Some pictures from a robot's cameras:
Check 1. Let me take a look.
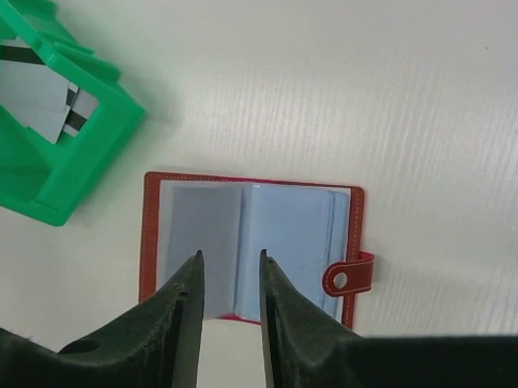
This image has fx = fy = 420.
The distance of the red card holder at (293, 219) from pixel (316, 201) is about 1.9 centimeters.
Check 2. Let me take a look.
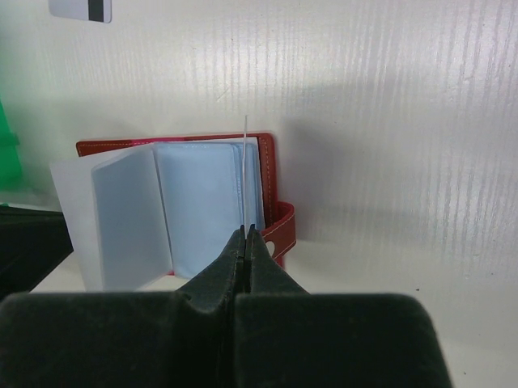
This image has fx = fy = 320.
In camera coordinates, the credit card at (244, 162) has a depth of 18.3 centimeters.
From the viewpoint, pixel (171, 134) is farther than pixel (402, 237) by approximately 3.6 centimeters.
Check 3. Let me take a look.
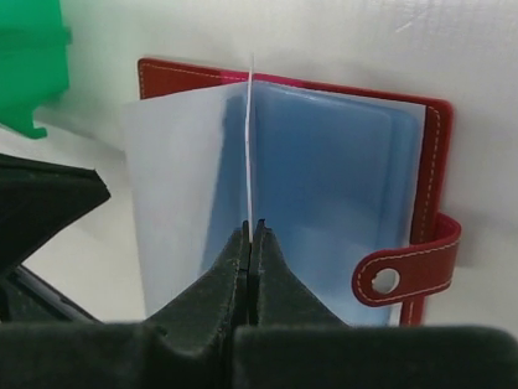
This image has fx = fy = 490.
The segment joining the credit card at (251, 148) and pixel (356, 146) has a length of 4.4 centimeters.
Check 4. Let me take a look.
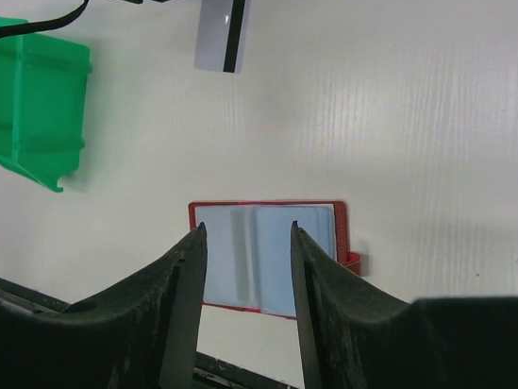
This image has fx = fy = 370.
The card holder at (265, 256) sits 32.9 centimeters from the camera.
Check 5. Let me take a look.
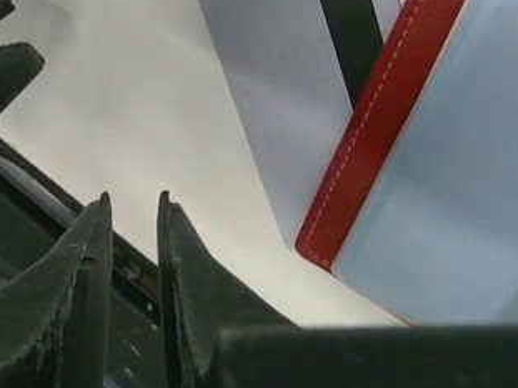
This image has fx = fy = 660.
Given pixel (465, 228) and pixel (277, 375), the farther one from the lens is pixel (465, 228).
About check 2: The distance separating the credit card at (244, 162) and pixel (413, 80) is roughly 9.6 centimeters.
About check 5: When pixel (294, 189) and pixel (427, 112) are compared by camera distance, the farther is pixel (294, 189).
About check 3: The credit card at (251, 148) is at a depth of 19.9 centimeters.
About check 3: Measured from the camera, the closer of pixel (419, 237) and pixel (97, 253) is pixel (419, 237).
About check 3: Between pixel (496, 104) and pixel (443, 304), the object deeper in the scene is pixel (443, 304).
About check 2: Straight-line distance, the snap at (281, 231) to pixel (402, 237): 6.6 centimeters.
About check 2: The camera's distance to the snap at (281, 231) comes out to 17.5 centimeters.
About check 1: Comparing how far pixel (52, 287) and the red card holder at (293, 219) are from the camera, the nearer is the red card holder at (293, 219).
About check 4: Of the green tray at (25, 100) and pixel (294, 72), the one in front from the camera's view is pixel (294, 72).
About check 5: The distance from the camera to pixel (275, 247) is 21.3 centimeters.
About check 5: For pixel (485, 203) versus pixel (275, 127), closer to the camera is pixel (485, 203).
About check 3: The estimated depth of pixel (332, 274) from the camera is 20.2 centimeters.
